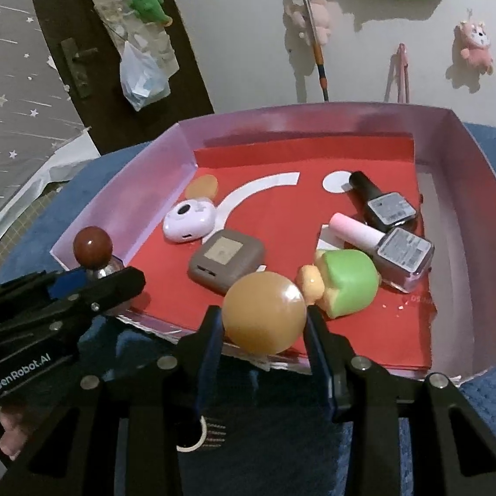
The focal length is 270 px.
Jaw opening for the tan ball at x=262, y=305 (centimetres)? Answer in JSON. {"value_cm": 3.7}
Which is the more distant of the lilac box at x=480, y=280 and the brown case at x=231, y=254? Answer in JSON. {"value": "brown case"}
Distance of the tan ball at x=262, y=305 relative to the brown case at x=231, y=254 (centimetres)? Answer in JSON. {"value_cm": 8.4}
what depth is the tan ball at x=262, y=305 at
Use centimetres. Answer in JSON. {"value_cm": 11.1}
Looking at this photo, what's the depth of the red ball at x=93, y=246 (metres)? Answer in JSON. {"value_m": 0.139}
